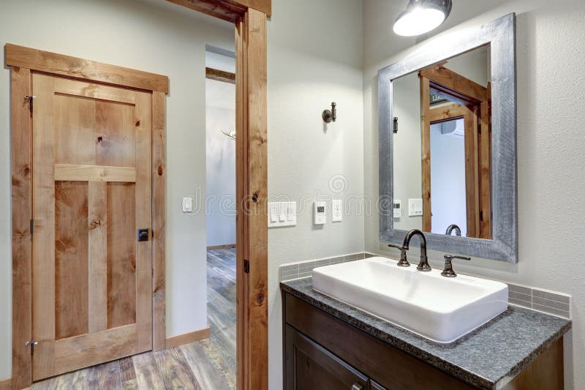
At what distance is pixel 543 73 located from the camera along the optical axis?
3.33 ft

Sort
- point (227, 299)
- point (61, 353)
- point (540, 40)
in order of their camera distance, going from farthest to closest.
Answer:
1. point (227, 299)
2. point (61, 353)
3. point (540, 40)

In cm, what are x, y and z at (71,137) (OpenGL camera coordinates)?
(-154, 40, -201)

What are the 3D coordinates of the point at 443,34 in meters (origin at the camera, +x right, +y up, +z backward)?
(0.68, 0.72, -1.30)

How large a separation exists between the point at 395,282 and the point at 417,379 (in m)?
0.53

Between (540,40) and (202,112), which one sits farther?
(202,112)

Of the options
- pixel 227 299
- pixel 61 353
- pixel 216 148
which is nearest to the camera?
pixel 61 353

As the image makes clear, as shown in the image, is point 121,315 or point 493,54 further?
point 121,315

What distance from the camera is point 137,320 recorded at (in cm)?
223

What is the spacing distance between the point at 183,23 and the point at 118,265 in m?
2.00

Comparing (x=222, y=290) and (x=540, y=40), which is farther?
(x=222, y=290)

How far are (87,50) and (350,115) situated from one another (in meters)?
1.91

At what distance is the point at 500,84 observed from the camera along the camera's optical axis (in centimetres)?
111

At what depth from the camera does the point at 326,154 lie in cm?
155

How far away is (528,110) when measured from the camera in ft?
3.45

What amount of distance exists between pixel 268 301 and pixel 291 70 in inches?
44.4

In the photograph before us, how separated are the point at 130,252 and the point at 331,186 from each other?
1.65 metres

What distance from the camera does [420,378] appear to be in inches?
32.0

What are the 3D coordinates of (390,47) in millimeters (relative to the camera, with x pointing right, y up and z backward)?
(523, 785, -1540)

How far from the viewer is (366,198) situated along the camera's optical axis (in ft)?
5.51

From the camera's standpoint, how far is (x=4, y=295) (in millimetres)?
1823

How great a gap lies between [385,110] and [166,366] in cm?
228

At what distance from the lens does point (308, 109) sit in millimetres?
1494
